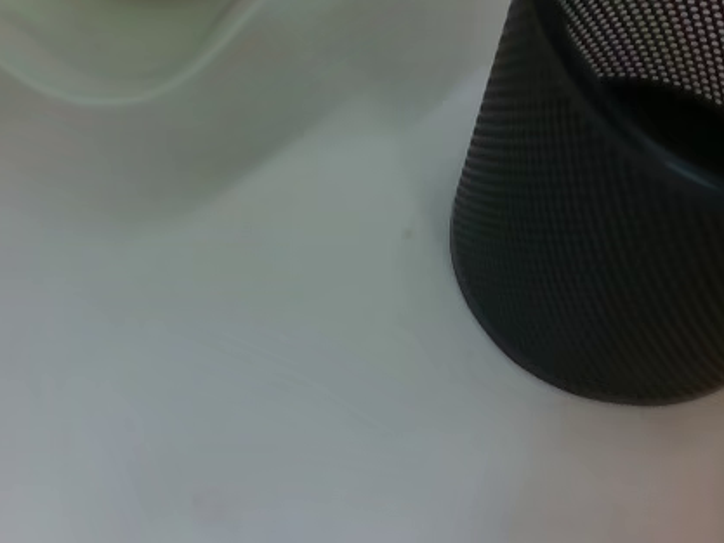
Of the pen holder at x=667, y=226 and the surface at x=174, y=134, which lies nearer to the camera?

The closer one is the pen holder at x=667, y=226.

The surface at x=337, y=23 — depth?

It's about 26.9 cm away.

What's the camera's distance to the surface at x=184, y=96?

Maybe 26.0 cm.

So how far away from us is the surface at x=462, y=186 in this picture?

22.6 cm from the camera.

Is the surface at x=526, y=157 or is the surface at x=526, y=351 the farther one from the camera?

It's the surface at x=526, y=351.

distance the surface at x=184, y=96 and the pen holder at x=667, y=226

Roughly 14.2 cm.

Estimate the camera's range to the surface at x=184, y=510.

22.2 cm, roughly.

